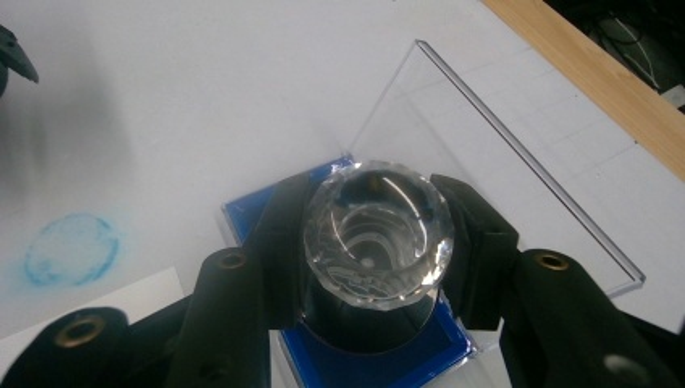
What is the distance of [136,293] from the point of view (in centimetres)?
19.1

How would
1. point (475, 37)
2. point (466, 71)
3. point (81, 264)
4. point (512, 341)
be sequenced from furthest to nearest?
point (475, 37) > point (466, 71) > point (81, 264) > point (512, 341)

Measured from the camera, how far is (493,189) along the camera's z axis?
243 mm

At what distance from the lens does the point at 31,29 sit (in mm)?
281

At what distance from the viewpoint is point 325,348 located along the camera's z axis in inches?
6.78

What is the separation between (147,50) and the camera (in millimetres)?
281

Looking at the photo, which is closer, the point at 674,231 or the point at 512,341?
the point at 512,341

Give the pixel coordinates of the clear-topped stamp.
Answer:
(375,233)

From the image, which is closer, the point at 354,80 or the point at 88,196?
the point at 88,196

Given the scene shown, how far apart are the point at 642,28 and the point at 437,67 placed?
1930 millimetres

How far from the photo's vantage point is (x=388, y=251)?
0.292 ft

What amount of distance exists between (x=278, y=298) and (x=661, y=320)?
0.809ft

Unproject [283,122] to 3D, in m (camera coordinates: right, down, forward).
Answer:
(-0.043, -0.052, 0.257)

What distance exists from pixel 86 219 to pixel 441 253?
218 millimetres

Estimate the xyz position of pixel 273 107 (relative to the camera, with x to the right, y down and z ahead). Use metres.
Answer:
(-0.051, -0.065, 0.263)

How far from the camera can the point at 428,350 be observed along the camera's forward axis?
6.89 inches

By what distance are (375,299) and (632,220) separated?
250 mm

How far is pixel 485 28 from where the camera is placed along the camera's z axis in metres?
0.332
